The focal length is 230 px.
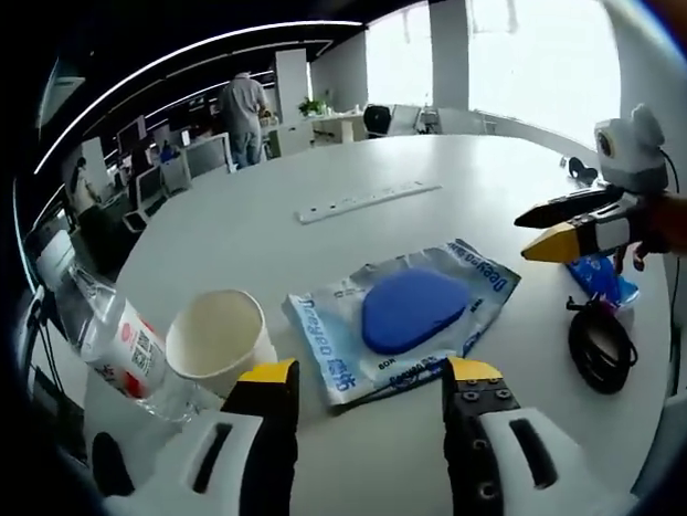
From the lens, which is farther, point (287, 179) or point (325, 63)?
point (325, 63)

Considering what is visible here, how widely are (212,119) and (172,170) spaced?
8.092 ft

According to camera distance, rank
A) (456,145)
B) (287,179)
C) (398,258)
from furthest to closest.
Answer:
(456,145) → (287,179) → (398,258)

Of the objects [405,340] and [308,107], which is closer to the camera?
[405,340]

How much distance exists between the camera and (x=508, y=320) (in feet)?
0.593

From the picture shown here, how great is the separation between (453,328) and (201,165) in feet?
7.033

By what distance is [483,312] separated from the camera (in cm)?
18.7

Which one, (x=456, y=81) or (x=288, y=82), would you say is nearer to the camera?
(x=456, y=81)

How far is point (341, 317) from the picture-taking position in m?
0.203

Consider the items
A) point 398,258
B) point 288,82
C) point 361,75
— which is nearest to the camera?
point 398,258

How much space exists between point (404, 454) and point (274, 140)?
329.4 centimetres

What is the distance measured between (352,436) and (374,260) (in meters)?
0.197

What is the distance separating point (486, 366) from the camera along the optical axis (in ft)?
0.276

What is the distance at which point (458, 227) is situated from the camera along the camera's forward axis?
1.046ft

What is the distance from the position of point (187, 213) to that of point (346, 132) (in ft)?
11.890

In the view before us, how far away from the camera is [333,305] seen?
8.37 inches

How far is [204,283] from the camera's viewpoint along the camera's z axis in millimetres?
281

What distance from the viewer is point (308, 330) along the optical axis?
0.178 meters

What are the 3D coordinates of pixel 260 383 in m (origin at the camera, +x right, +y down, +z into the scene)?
(-0.036, 0.053, 0.084)

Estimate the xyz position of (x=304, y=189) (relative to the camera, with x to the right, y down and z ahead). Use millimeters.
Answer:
(-87, -150, 495)

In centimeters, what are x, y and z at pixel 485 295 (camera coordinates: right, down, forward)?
(14.0, 3.7, 20.0)

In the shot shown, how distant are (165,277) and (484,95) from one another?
9.746 feet

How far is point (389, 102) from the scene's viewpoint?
3234mm
